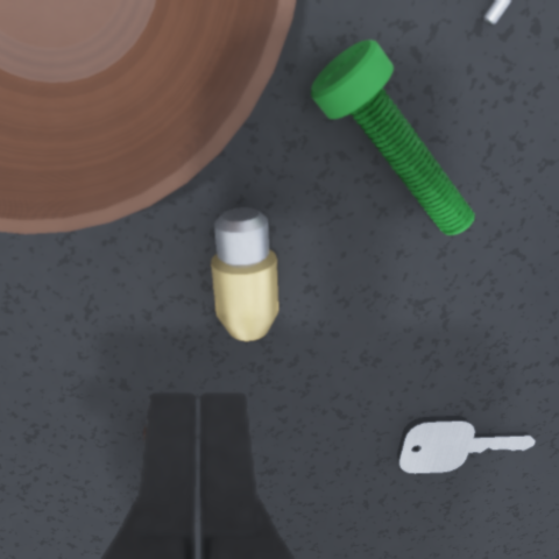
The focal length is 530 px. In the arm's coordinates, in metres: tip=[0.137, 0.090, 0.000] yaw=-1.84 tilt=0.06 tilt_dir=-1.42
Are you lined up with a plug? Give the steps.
Plug: pixel (245, 274)
Going straight down, the gripper lands at: (184, 239)
Gap right in the image ≈ 0.016 m
Gap up in the image ≈ -0.003 m
Image right, in the arm's axes = (cos(yaw), sin(yaw)) = (cos(-1.84), sin(-1.84)) = (-0.266, -0.964)
Image up, in the arm's axes = (-sin(yaw), cos(yaw)) = (0.964, -0.266)
Move = gap right × image right + gap up × image up = 0.016 × (-0.266, -0.964) + (-0.003) × (0.964, -0.266) = (-0.007, -0.015) m
Target = tip + move = (0.137, 0.090) + (-0.007, -0.015) = (0.130, 0.075) m
Distance to move = √((-0.007)² + (-0.015)²) = 0.017 m
Lined up (within 0.02 m)? 0.017 < 0.02, so yes
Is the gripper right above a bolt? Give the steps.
Bolt: pixel (389, 131)
Going straight down, the gripper lands at: (184, 239)
Gap right in the image ≈ 0.053 m
Gap up in the image ≈ 0.035 m
Image right, in the arm's axes = (cos(yaw), sin(yaw)) = (cos(-1.84), sin(-1.84)) = (-0.266, -0.964)
Image up, in the arm's axes = (-sin(yaw), cos(yaw)) = (0.964, -0.266)
Move = gap right × image right + gap up × image up = 0.053 × (-0.266, -0.964) + 0.035 × (0.964, -0.266) = (0.020, -0.060) m
Target = tip + move = (0.137, 0.090) + (0.020, -0.060) = (0.157, 0.030) m
Distance to move = √(0.020² + (-0.060)²) = 0.063 m
Lined up (within 0.02 m)? 0.063 ≥ 0.02, so no
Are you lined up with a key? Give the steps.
Key: pixel (448, 443)
Going straight down, the gripper lands at: (184, 239)
Gap right in the image ≈ 0.102 m
Gap up in the image ≈ -0.086 m
Image right, in the arm's axes = (cos(yaw), sin(yaw)) = (cos(-1.84), sin(-1.84)) = (-0.266, -0.964)
Image up, in the arm's axes = (-sin(yaw), cos(yaw)) = (0.964, -0.266)
Move = gap right × image right + gap up × image up = 0.102 × (-0.266, -0.964) + (-0.086) × (0.964, -0.266) = (-0.110, -0.075) m
Target = tip + move = (0.137, 0.090) + (-0.110, -0.075) = (0.027, 0.015) m
Distance to move = √((-0.110)² + (-0.075)²) = 0.133 m
Lined up (within 0.02 m)? 0.133 ≥ 0.02, so no
